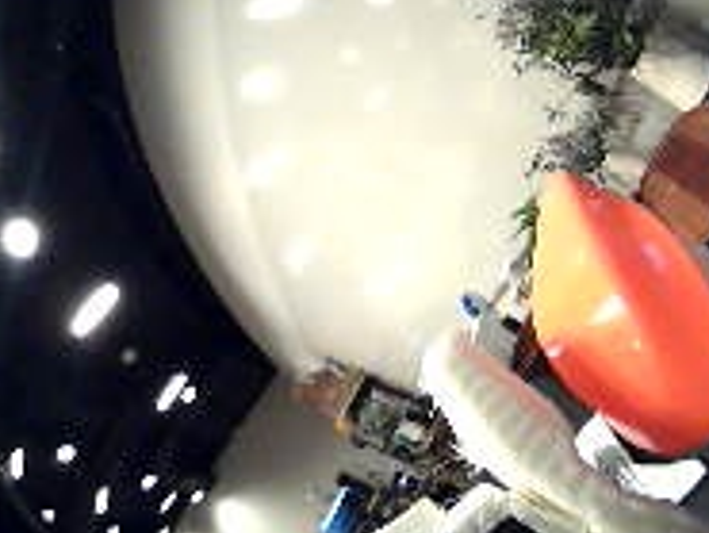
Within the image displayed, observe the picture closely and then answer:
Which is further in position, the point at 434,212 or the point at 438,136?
the point at 434,212

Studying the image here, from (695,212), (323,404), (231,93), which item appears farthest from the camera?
(323,404)

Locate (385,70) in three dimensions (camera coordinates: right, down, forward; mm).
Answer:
(50, -484, 629)

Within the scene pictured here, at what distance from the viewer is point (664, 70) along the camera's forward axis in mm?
185

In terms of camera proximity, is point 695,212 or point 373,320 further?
point 373,320

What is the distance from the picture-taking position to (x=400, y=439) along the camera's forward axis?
5.941 feet

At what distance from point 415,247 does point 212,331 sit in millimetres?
4729

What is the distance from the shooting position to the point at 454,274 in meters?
1.02

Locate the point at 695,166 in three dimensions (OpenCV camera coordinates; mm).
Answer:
(446, -109, 193)

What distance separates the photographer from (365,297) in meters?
1.52

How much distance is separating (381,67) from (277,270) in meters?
1.64

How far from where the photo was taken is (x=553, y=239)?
0.06 m

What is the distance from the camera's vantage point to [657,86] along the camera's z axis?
0.699 feet

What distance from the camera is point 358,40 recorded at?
2.003 ft

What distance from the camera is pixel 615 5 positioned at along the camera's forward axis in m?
0.17

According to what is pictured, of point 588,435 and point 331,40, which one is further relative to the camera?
point 331,40

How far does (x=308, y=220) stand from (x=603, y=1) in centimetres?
130.3

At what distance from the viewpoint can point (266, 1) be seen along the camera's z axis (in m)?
0.69

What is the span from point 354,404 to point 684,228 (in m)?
2.65

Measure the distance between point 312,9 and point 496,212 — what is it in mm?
778

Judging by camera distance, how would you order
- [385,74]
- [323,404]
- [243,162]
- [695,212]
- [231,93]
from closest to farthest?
[695,212] < [385,74] < [231,93] < [243,162] < [323,404]

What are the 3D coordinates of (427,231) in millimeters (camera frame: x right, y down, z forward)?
(237, -110, 943)

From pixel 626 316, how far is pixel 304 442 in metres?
6.59
